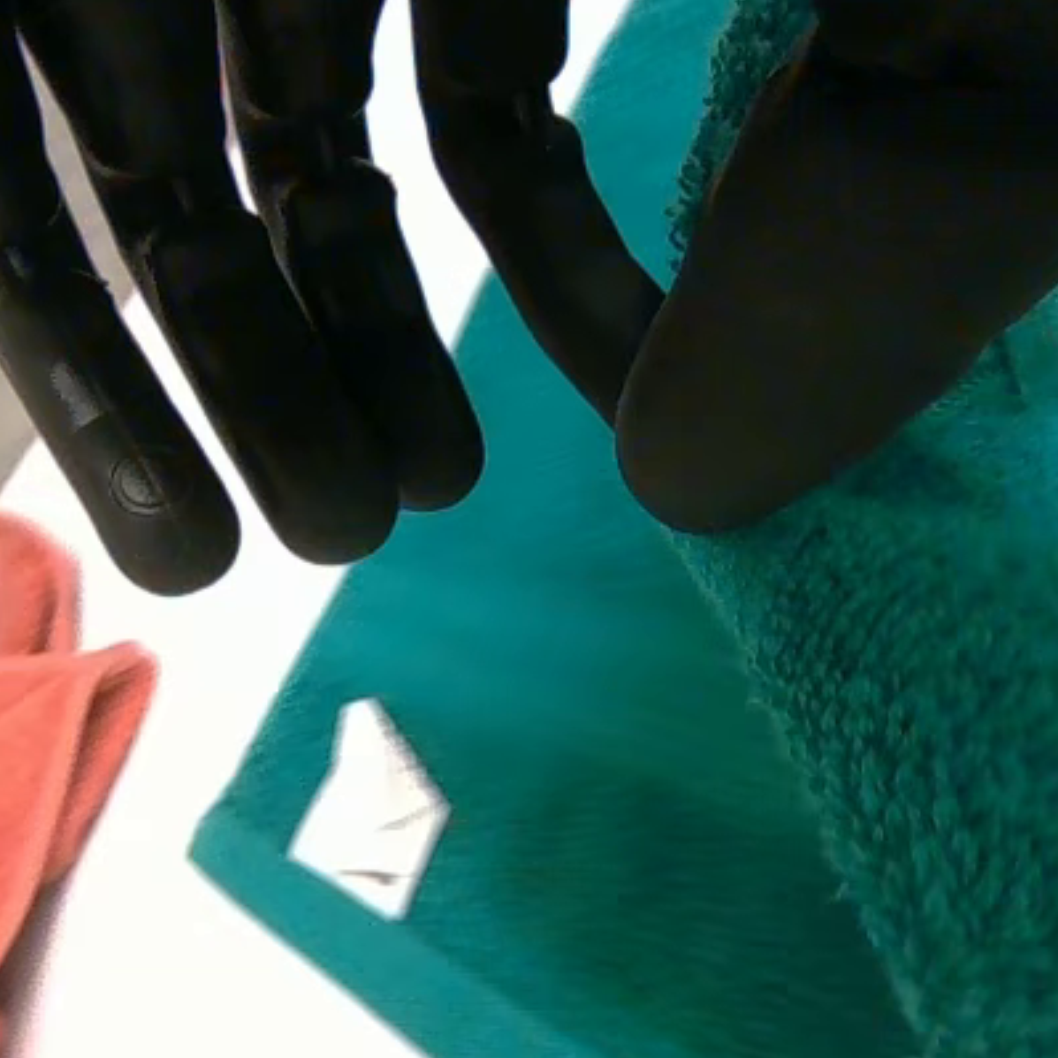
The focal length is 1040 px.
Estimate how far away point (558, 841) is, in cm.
21.7
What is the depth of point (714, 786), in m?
0.200
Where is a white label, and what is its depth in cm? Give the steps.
Location: (375, 807)
Opposite edges: (340, 886), (404, 740)
Size in pixels = √((404 - 340)² + (886 - 740)²) = 159 px
Actual size ≈ 3.9 cm
Depth = focal length × actual size / size in pixels = 1040 × 3.9 / 159 = 25.5 cm
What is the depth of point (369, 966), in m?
0.235
